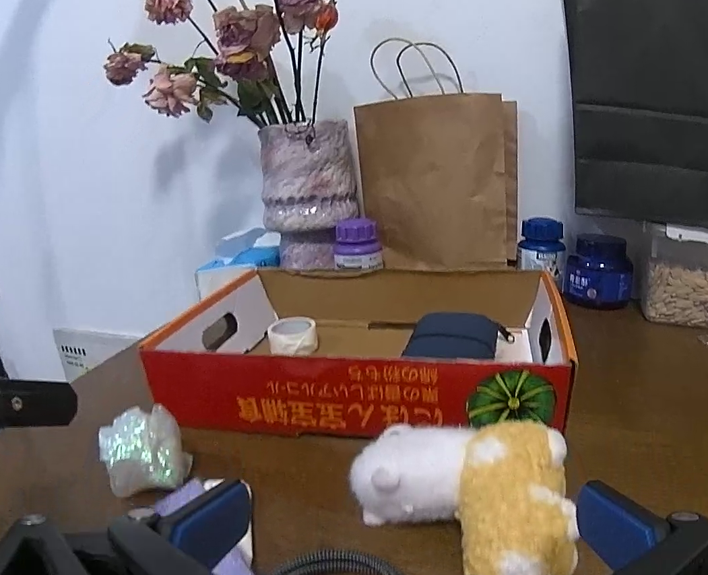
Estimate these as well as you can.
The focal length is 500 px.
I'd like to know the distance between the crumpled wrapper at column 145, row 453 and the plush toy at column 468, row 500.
roughly 207 millimeters

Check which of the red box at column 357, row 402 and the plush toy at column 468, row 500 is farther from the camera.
the red box

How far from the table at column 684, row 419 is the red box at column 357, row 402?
roughly 264 millimeters

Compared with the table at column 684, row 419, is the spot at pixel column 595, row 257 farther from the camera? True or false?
true

